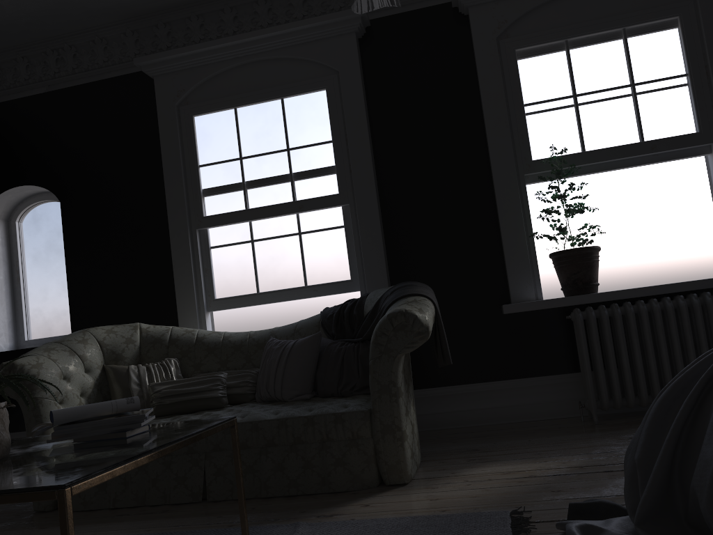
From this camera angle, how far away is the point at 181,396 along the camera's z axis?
4112 millimetres

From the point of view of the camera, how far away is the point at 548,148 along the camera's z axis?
482 centimetres

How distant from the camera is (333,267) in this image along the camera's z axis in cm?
516

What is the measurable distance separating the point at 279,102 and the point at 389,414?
3079 mm

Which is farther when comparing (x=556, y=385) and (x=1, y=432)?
(x=556, y=385)

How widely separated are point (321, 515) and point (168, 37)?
4500 millimetres

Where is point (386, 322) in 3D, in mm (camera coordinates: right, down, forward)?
(162, 236, 3384)

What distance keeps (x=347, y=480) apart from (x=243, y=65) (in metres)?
3.69

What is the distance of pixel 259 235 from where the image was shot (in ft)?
17.4

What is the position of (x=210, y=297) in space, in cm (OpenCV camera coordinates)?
(-126, 15, 534)

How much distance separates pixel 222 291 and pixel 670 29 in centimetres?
413

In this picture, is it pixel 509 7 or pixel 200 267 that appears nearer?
pixel 509 7

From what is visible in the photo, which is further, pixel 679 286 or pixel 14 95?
pixel 14 95

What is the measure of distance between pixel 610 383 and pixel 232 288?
3107 millimetres

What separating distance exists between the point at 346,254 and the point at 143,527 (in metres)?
2.68

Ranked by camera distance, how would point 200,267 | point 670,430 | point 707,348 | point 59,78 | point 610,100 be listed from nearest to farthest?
point 670,430, point 707,348, point 610,100, point 200,267, point 59,78

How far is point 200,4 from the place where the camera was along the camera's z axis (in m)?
5.46

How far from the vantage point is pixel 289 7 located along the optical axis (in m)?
5.36

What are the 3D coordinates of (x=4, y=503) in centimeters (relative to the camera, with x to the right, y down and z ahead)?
(-88, 56, 155)

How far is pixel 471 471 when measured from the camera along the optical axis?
343 centimetres

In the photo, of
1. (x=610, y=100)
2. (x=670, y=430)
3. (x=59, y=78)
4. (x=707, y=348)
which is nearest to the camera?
(x=670, y=430)

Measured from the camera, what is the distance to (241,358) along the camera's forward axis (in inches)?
180

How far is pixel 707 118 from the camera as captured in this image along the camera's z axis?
4.58 metres
